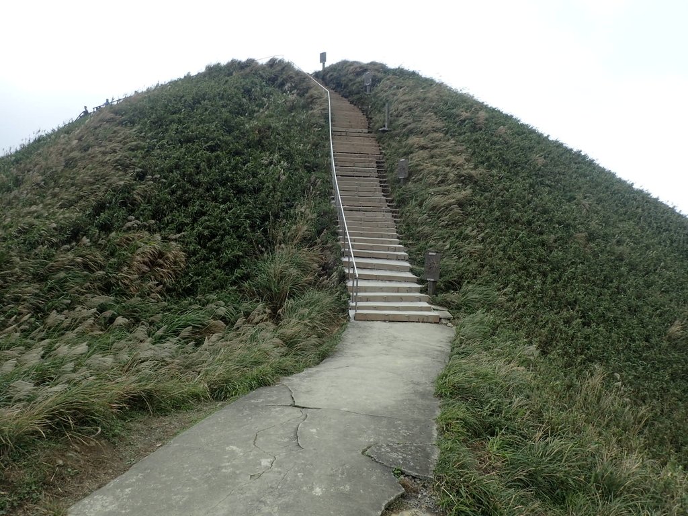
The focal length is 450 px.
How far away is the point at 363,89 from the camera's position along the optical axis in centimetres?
2598

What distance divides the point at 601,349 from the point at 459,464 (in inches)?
259

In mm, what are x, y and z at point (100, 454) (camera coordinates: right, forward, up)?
(-1976, 3662, -1595)

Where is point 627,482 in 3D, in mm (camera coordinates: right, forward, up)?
(2455, 3912, -1942)

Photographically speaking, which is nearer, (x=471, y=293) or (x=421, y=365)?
(x=421, y=365)

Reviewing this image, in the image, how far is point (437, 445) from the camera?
378 centimetres

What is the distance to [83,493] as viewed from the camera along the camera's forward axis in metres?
3.16

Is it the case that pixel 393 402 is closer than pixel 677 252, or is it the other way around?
pixel 393 402

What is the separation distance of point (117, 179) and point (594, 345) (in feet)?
37.0

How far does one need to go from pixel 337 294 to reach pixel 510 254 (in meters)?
4.56

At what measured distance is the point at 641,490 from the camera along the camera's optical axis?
408 cm

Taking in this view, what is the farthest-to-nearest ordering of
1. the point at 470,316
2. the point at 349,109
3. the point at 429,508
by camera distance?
the point at 349,109
the point at 470,316
the point at 429,508

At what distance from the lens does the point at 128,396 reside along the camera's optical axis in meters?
4.45

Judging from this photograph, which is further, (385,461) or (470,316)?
(470,316)

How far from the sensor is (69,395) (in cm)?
388

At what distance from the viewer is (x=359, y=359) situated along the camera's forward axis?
21.2 ft

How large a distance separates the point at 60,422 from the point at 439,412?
342 cm

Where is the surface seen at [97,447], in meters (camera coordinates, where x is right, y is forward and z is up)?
(-2.04, 3.74, -1.57)

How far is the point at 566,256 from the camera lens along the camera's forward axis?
11.0 meters

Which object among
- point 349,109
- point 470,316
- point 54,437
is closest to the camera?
point 54,437

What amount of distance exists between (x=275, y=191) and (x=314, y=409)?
9.38 meters

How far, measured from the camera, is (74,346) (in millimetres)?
5234

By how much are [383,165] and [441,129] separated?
288 cm
